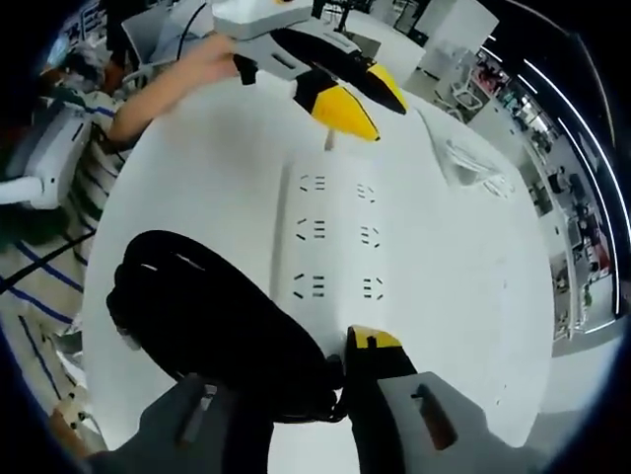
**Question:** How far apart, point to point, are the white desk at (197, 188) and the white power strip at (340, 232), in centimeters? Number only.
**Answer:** 14.5

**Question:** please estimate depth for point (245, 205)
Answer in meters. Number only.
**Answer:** 0.187

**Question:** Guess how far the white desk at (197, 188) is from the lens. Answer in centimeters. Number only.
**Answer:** 18.1

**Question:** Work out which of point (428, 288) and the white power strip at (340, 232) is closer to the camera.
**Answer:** white power strip at (340, 232)

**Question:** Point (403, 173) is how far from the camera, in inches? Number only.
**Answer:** 10.2

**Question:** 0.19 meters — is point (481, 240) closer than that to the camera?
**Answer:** No.

